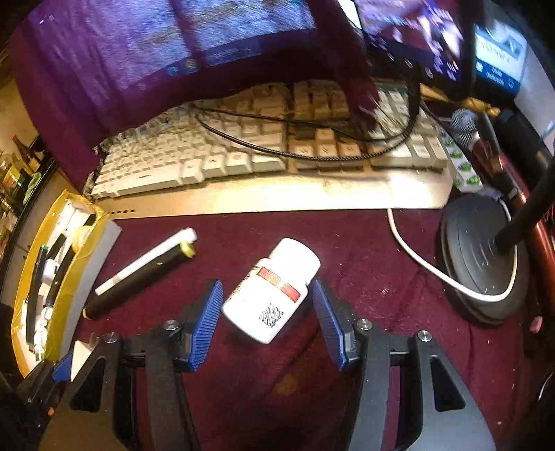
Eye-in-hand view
**What is the 3D position of the white pill bottle relative to the camera, given as x, y, z in cm with axes x right, y up, z backward?**
(-0.2, -3.8, -10.4)

